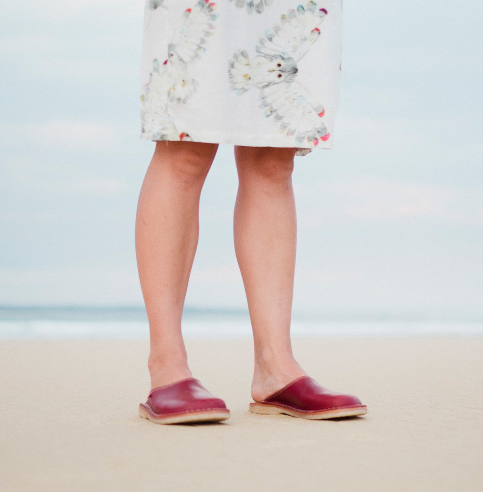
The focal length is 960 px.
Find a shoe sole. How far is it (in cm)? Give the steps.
Location: (307, 413)
Endpoints: (249, 410), (366, 412)
Size in the image = sqrt((366 - 249)**2 + (412 - 410)**2) = 117 px
Physical size ~ 21.9 cm
Distance = focal length * physical size / size in the image = 960 * 21.9 / 117 = 179.7 cm
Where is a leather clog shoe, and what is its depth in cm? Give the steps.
Location: (309, 401)
Endpoints: (250, 403), (366, 407)
Size in the image = sqrt((366 - 250)**2 + (407 - 403)**2) = 116 px
Physical size ~ 21.9 cm
Distance = focal length * physical size / size in the image = 960 * 21.9 / 116 = 181.2 cm
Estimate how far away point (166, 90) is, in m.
1.80
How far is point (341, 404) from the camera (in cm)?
177.3
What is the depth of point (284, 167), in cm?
193.8
